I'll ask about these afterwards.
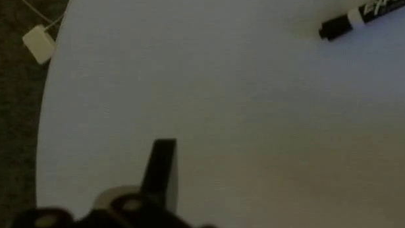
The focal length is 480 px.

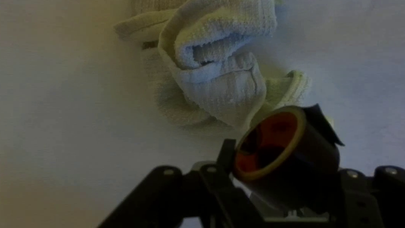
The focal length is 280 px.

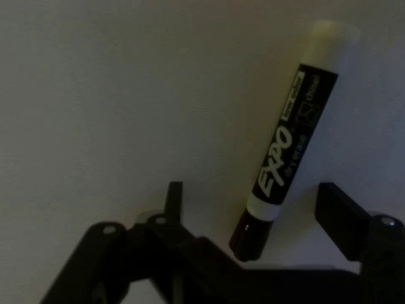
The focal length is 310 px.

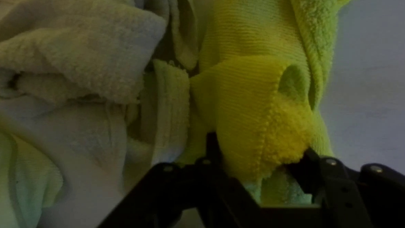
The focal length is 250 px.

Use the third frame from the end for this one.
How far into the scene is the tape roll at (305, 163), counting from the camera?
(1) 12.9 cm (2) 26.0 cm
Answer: 1
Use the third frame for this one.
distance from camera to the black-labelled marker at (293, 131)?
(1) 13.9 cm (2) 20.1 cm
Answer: 1
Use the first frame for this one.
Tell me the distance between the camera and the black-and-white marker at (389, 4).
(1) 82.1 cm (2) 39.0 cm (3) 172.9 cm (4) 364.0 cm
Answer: 2
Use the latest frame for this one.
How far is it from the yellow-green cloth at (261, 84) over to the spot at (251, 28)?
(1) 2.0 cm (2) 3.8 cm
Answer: 2
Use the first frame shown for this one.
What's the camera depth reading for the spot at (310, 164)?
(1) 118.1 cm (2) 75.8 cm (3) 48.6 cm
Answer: 3
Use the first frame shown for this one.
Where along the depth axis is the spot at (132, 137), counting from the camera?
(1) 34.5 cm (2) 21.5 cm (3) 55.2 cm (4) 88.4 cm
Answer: 3
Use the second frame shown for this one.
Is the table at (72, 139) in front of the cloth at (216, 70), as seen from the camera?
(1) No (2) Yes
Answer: 1
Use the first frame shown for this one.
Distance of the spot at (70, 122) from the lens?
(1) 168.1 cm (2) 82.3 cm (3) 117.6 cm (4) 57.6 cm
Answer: 4
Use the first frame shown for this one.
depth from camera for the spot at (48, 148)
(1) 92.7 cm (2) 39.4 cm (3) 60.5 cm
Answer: 3
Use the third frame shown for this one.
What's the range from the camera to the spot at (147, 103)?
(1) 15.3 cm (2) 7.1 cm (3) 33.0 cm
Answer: 1
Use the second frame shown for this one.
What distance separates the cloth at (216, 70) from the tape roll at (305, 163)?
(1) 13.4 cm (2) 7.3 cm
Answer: 1
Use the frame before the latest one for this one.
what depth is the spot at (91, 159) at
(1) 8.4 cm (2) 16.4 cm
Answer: 2
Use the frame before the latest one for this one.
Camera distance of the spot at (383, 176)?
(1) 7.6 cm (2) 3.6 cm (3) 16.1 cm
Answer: 3
